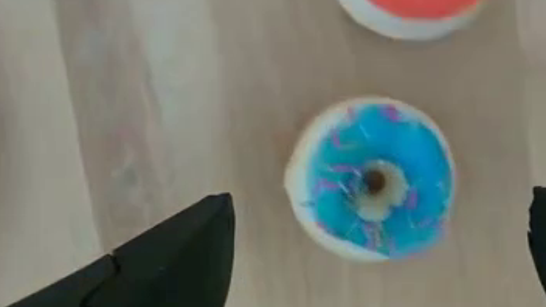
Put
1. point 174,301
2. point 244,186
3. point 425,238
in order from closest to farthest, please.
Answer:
point 174,301 < point 425,238 < point 244,186

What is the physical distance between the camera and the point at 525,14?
148 millimetres

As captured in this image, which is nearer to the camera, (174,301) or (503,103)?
(174,301)

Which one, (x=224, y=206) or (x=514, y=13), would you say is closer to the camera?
(x=224, y=206)

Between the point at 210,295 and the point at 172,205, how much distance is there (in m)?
0.075

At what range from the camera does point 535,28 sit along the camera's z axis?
0.486ft

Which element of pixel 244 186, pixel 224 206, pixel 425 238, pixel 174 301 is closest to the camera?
pixel 174 301

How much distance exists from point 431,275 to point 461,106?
5.6 centimetres

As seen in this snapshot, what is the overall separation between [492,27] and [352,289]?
95 millimetres

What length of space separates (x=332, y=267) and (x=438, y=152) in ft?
0.171

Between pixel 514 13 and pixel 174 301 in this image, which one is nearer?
pixel 174 301

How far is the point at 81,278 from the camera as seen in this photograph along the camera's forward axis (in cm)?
7.2

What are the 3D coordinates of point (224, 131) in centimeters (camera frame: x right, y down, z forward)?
(-1.5, -0.7, 15.9)

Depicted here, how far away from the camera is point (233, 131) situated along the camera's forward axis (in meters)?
0.159

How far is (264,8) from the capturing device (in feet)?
0.500

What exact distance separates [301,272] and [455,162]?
0.199 ft

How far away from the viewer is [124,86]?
15.9 cm

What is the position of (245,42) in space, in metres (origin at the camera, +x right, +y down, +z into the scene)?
(-0.008, -0.034, 0.154)

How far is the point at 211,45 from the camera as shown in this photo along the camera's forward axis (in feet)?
0.509

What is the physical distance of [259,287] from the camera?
0.166 m

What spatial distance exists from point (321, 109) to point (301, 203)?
0.103ft

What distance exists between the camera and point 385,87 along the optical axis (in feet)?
0.504

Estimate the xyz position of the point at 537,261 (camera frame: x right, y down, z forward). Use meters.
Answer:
(0.054, 0.022, 0.098)
